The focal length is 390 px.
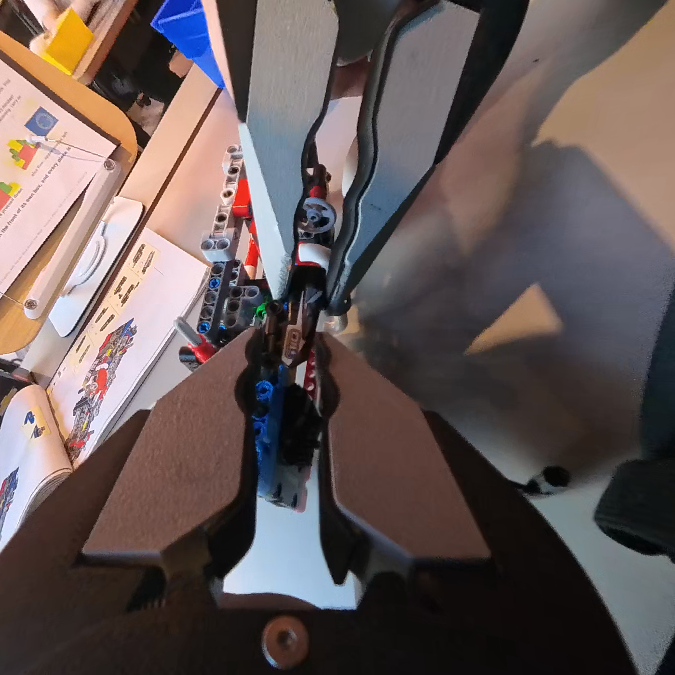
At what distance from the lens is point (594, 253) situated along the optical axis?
0.647 ft

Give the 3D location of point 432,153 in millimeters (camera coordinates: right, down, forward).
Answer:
(30, -60, 142)

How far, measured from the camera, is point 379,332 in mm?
238

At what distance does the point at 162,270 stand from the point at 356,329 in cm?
28.3

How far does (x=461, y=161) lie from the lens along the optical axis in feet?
0.866

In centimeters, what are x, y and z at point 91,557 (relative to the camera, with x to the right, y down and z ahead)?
(-4.0, 3.6, 5.6)

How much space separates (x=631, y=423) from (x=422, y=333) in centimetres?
9.7

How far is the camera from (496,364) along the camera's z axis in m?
0.196

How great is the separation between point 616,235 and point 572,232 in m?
0.017

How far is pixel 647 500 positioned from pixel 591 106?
21.5cm

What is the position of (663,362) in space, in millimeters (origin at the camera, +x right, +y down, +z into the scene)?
(102, 10, 139)

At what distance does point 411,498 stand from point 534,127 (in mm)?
245

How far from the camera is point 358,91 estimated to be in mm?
177

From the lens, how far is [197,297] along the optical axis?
362 millimetres

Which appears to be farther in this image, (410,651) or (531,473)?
(531,473)

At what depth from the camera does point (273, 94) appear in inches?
5.01

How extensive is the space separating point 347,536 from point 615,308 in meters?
0.168

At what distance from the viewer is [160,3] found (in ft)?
5.617

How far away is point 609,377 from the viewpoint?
17.2 cm
